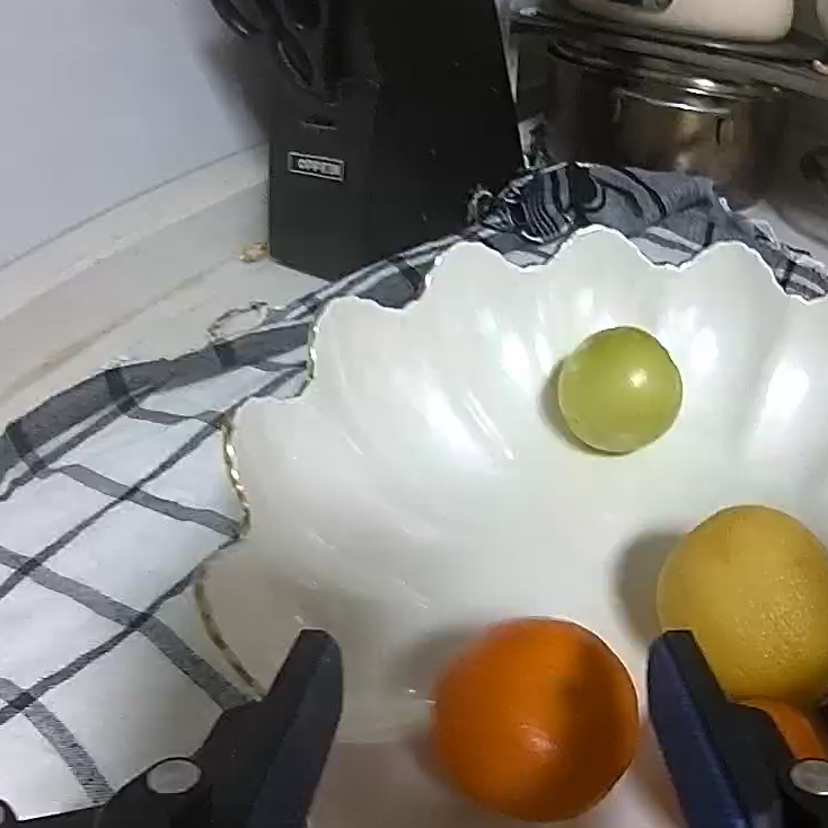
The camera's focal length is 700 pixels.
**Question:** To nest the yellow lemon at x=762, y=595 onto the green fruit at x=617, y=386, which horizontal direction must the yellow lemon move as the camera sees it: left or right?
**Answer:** left

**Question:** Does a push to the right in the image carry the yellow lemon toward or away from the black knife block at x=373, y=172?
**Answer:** away from

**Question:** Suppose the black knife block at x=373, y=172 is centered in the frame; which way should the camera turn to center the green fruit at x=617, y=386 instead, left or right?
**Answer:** right

